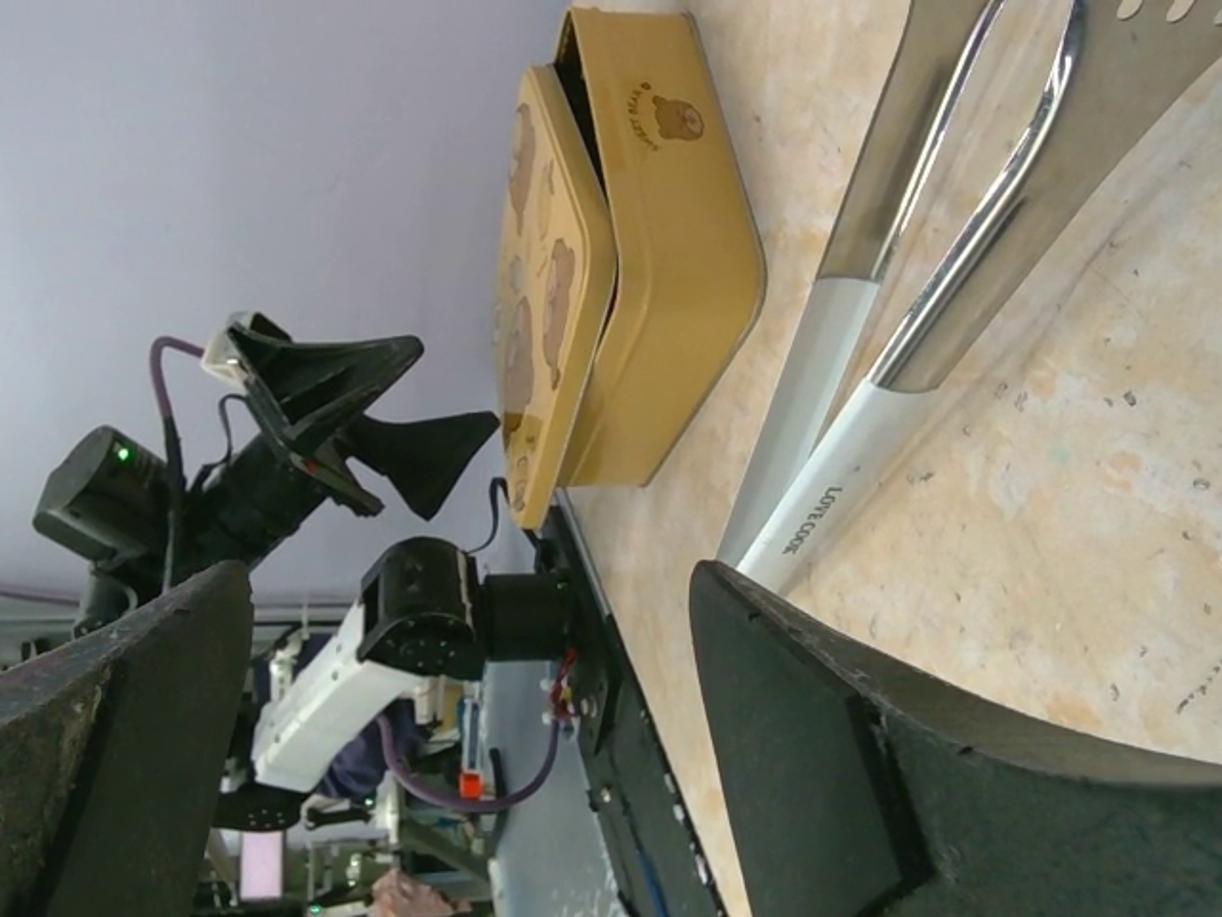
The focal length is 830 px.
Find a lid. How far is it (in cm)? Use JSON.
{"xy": [556, 253], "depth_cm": 36.6}
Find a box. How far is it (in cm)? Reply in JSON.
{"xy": [631, 277], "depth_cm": 31.0}
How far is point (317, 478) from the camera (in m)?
0.446
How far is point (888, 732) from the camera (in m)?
0.078
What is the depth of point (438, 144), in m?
0.713
